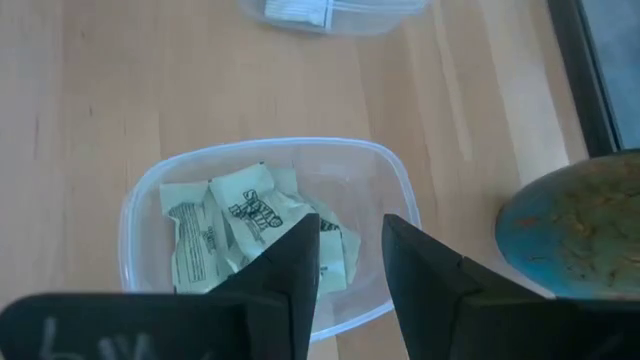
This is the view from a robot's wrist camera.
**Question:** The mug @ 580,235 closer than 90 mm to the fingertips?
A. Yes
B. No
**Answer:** B

